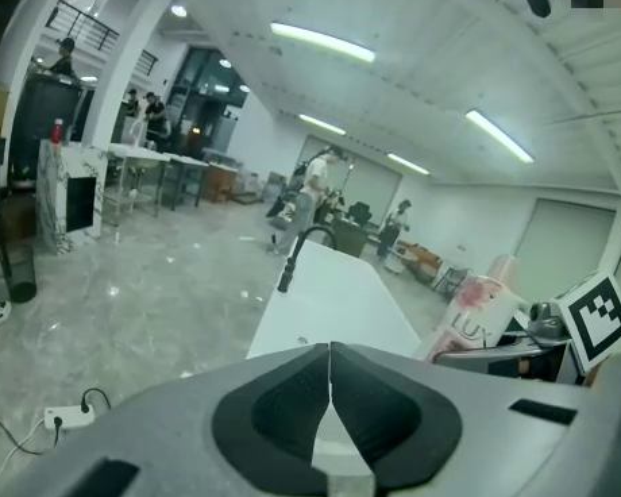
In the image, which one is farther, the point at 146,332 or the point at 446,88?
the point at 446,88

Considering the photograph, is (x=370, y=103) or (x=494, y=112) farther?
(x=370, y=103)

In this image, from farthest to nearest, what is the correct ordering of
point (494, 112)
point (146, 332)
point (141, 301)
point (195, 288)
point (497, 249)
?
point (497, 249) > point (494, 112) > point (195, 288) > point (141, 301) > point (146, 332)

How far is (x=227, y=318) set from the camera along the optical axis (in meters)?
1.373

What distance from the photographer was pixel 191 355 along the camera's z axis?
38.66 inches

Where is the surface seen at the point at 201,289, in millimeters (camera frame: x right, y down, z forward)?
(-876, 333, 1534)

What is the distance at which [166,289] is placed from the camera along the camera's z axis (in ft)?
4.440

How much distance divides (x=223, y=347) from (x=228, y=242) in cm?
164.4

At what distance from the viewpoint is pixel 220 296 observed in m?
1.555

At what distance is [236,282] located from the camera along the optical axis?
1813 mm

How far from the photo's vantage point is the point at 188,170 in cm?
325.2

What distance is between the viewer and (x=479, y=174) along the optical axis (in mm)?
3593

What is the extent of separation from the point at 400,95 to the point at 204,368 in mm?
3987

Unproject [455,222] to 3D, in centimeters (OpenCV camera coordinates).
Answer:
(347.8, -62.5, 422.0)

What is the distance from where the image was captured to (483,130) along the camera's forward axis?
222.8cm

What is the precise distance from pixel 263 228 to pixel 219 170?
167.4 cm

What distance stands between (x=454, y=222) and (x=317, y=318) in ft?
16.247

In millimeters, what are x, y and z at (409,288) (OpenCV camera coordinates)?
(1879, 768, 3594)

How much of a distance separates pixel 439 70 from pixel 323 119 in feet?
10.634

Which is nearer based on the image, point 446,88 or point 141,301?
point 141,301

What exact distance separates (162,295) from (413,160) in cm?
531.6

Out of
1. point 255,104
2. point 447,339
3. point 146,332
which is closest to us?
point 447,339

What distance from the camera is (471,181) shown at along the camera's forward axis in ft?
12.892
